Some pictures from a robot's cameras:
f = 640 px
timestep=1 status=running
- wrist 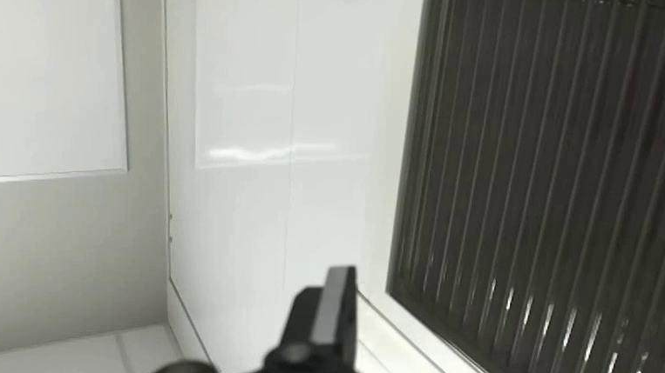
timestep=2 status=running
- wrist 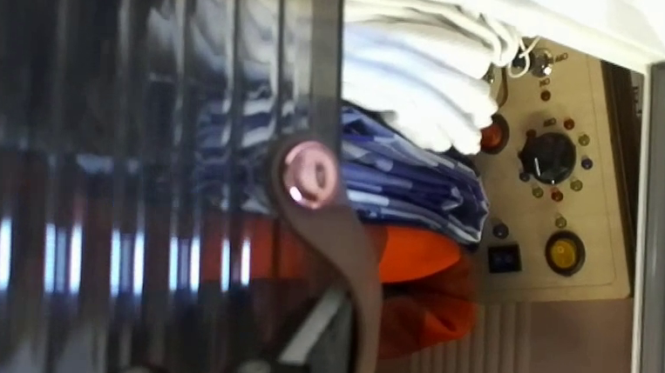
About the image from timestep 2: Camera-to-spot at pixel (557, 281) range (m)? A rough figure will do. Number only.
0.3
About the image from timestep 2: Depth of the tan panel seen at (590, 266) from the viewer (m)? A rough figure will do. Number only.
0.3
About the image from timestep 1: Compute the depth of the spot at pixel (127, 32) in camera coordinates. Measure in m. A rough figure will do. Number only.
2.5
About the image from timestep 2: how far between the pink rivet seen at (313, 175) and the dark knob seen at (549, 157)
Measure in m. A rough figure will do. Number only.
0.2
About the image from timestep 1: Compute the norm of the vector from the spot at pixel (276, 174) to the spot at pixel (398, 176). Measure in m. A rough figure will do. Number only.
1.1
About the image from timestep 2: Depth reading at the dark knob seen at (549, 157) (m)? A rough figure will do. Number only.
0.3
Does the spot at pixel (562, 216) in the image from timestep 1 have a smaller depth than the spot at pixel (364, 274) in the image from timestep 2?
No
